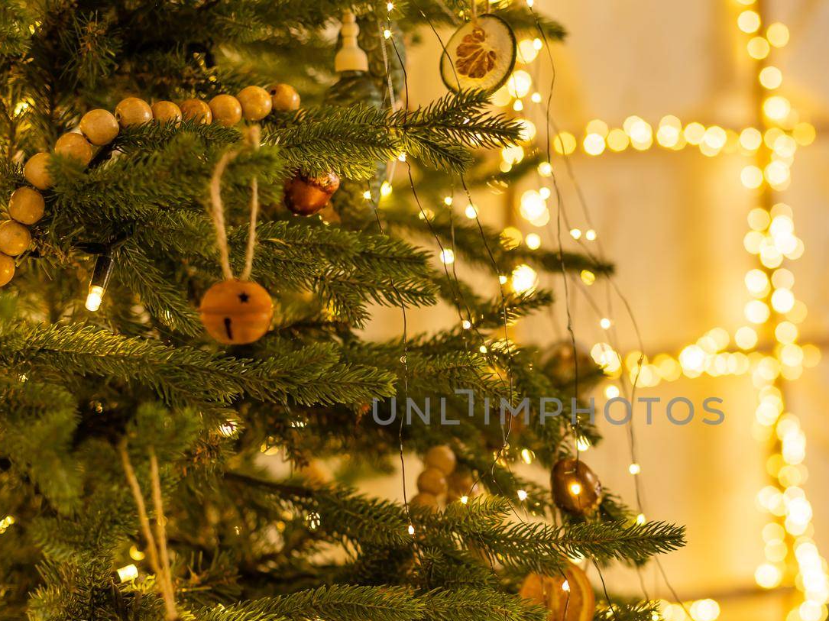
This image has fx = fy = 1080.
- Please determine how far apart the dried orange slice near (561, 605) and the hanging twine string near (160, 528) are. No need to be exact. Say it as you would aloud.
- Two hundred eighty-eight millimetres
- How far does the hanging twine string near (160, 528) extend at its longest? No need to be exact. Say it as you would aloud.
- Ninety-one millimetres
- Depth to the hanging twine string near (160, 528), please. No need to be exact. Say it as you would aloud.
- Five hundred thirty-five millimetres
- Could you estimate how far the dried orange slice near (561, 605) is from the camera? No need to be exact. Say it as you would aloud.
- Seven hundred twenty-seven millimetres
